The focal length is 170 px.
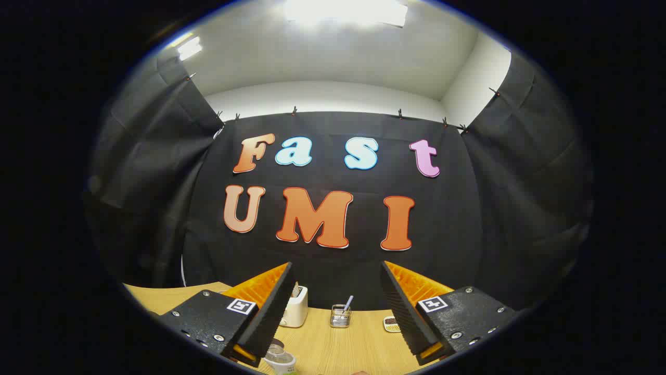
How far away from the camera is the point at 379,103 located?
1572mm

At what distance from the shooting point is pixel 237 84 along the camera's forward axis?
1680 mm

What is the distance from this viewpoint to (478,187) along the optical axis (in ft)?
2.428

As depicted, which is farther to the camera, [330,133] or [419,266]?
[330,133]

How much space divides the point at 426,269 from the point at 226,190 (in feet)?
3.919

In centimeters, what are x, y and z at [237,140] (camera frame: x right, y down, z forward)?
(-76.3, -47.3, 108.8)

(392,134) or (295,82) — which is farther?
(295,82)

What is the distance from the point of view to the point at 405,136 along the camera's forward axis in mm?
931

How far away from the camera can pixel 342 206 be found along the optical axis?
0.767m

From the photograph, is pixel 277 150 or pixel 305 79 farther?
pixel 305 79

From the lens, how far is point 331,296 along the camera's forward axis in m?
0.631

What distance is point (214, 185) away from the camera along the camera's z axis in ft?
3.025

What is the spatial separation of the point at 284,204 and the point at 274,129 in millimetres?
661

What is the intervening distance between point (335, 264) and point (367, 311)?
313mm

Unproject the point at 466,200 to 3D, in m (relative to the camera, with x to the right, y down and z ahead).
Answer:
(0.701, 0.040, 0.728)

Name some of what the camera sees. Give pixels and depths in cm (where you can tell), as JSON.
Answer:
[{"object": "wooden table", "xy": [333, 349]}, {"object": "clear bottle", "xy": [279, 360]}, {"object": "small white toaster", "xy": [295, 308], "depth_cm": 40.5}, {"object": "black cloth wall", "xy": [333, 250], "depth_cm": 70.3}, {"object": "small flat dish", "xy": [392, 324]}, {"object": "wire-mesh holder", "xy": [340, 316]}]

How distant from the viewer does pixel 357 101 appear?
156.8 cm

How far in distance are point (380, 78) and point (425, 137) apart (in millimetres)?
1413
